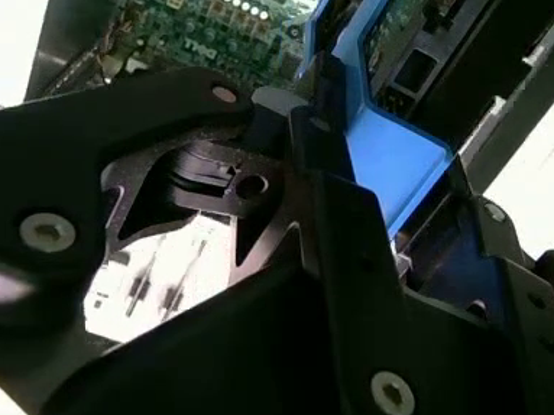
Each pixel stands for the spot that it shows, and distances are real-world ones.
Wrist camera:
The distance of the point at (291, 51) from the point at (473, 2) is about 342 millimetres.
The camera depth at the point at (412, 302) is 90 millimetres.
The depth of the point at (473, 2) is 114 millimetres.
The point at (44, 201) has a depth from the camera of 73 millimetres.
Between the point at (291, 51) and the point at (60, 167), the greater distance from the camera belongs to the point at (291, 51).
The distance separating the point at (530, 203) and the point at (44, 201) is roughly 532 millimetres.
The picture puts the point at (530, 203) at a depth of 531 millimetres.
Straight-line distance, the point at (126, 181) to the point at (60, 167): 15 millimetres.
